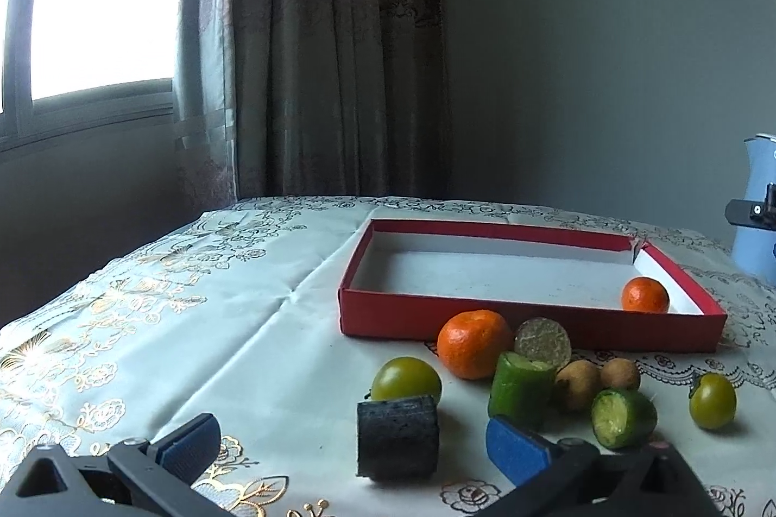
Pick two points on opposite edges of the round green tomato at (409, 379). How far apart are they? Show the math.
Real span ≈ 3.3 cm
Edges: (375, 377), (441, 382)
Apparent span = √((441 - 375)² + (382 - 377)²) = 66 px
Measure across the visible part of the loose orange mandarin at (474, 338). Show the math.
Real span ≈ 4.4 cm
Edges: (451, 373), (494, 311)
Apparent span = √((494 - 451)² + (373 - 311)²) = 75 px
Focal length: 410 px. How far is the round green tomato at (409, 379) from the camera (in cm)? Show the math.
Depth = focal length · real span / apparent span = 410 · 3.3 / 66 = 20.5 cm
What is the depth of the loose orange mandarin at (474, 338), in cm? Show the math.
Depth = focal length · real span / apparent span = 410 · 4.4 / 75 = 24.1 cm
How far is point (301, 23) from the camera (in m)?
0.716
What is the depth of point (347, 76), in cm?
87.1
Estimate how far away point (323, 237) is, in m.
0.497
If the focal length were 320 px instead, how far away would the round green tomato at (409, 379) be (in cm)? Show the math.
Depth = focal length · real span / apparent span = 320 · 3.3 / 66 = 16.0 cm
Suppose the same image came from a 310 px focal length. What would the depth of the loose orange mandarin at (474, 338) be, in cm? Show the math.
Depth = focal length · real span / apparent span = 310 · 4.4 / 75 = 18.2 cm
